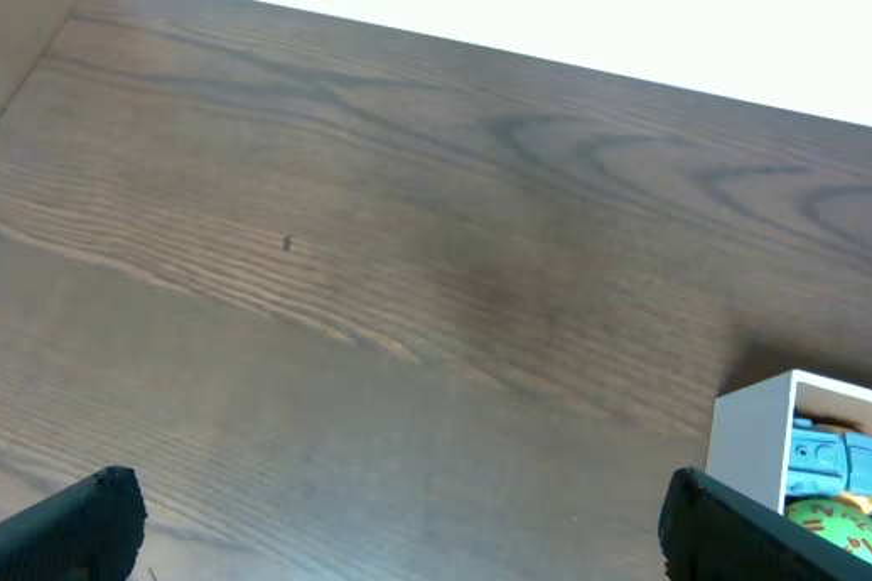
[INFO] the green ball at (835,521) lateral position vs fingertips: Right: 28.0 centimetres.
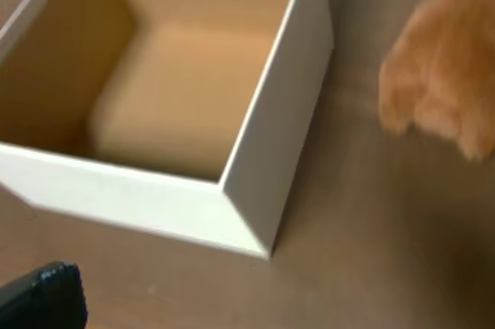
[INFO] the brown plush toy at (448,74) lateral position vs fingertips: Right: 7.8 centimetres.
